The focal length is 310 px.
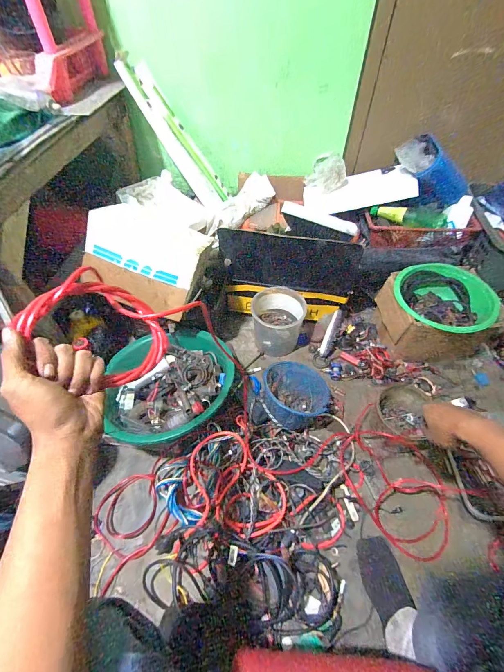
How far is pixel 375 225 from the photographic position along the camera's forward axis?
3.138 feet

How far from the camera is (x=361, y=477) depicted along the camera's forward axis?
77.6cm

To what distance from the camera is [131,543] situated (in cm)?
71.1

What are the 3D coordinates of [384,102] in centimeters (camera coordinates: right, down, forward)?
(37.3, -65.6, 87.3)

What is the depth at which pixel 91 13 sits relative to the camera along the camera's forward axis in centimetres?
75.4

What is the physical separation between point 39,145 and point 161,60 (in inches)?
18.10

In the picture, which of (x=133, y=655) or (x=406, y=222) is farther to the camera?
(x=406, y=222)

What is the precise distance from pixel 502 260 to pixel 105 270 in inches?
43.44

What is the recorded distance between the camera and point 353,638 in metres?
0.601

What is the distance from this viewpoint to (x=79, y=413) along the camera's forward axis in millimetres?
301

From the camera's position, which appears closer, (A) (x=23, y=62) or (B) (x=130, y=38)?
(A) (x=23, y=62)

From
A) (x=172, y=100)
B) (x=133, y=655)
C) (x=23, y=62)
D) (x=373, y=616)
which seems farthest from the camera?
(x=172, y=100)

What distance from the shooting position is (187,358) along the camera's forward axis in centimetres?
84.4

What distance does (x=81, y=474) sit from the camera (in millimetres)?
288

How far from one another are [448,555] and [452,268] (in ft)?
2.464

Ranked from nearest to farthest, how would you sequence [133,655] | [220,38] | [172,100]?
[133,655] < [220,38] < [172,100]

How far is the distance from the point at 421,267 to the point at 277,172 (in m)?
0.551

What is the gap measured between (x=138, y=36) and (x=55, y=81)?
287mm

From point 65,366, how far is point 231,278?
70.8 centimetres

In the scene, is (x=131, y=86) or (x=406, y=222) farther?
(x=406, y=222)

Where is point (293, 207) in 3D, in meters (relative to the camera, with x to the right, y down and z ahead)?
(0.109, -0.333, 0.805)

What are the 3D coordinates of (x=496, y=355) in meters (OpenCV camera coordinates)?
(0.756, 0.060, 0.959)

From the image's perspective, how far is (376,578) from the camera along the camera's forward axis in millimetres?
657
